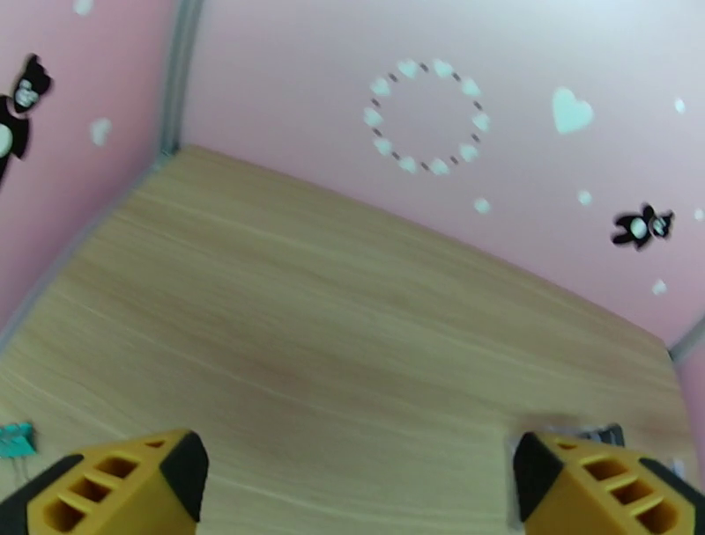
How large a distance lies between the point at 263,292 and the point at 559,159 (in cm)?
44.2

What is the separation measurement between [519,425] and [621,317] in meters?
0.456

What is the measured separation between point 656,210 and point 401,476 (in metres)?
0.587

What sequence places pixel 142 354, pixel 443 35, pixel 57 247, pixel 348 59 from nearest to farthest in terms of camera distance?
1. pixel 142 354
2. pixel 57 247
3. pixel 443 35
4. pixel 348 59

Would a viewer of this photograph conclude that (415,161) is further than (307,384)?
Yes

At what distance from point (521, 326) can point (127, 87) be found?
2.071 feet

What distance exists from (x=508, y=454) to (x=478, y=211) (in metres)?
0.354

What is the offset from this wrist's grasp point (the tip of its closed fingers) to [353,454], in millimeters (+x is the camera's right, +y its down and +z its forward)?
(-4, 104, 197)

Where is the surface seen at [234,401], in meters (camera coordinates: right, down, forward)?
(-0.101, 0.106, 0.286)

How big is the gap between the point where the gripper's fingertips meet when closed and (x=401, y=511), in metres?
0.229

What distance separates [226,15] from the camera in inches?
15.41

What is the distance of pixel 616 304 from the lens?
0.599m

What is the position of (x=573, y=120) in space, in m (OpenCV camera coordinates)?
(0.307, -0.216, 0.417)

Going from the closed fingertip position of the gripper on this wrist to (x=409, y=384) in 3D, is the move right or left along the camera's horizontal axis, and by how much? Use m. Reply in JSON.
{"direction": "right", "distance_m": 0.051}

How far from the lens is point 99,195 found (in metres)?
0.395

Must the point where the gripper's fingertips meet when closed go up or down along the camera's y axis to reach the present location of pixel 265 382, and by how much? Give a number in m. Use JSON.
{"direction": "down", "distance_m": 0.046}

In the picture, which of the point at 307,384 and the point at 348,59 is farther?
the point at 348,59

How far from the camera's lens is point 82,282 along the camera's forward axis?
299 mm

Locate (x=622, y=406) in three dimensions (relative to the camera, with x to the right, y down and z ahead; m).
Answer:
(0.419, 0.208, 0.430)

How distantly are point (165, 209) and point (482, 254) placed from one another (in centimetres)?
46.7

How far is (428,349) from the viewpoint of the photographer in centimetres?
39.6

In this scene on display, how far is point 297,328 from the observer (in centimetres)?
36.0

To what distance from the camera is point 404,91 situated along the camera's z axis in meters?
0.443

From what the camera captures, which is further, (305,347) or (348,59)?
(348,59)

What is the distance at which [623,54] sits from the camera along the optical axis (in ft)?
1.074

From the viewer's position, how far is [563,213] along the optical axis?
51.0 cm

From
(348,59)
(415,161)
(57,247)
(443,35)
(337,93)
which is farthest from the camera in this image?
(415,161)
